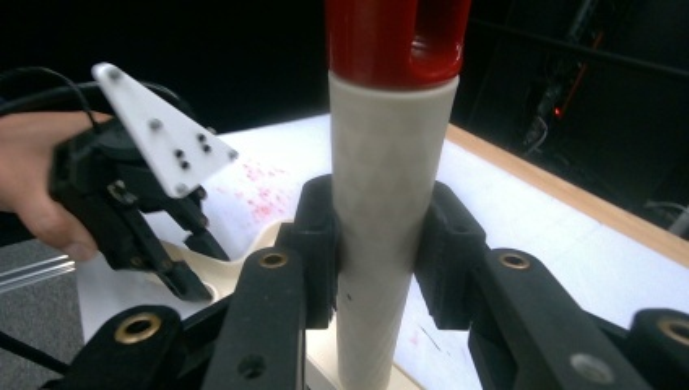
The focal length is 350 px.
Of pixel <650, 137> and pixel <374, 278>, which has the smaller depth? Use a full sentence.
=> For pixel <650, 137> versus pixel <374, 278>, closer to the camera is pixel <374, 278>.
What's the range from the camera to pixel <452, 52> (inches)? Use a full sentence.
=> The estimated depth of pixel <452, 52> from the camera is 2.4 inches.
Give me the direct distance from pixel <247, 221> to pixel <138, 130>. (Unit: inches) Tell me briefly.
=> From pixel <247, 221> to pixel <138, 130> it is 7.4 inches.
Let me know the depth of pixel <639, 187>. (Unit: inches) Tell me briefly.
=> The depth at pixel <639, 187> is 57.7 inches.
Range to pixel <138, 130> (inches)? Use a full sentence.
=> Seen from the camera, pixel <138, 130> lies at a depth of 6.9 inches.
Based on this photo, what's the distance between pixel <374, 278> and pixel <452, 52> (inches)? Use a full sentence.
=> The real-world distance between pixel <374, 278> and pixel <452, 52> is approximately 2.2 inches.
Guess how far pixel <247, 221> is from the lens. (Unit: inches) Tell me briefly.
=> From the lens, pixel <247, 221> is about 13.9 inches away.
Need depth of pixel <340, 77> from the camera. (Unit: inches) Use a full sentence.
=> Seen from the camera, pixel <340, 77> lies at a depth of 2.5 inches.
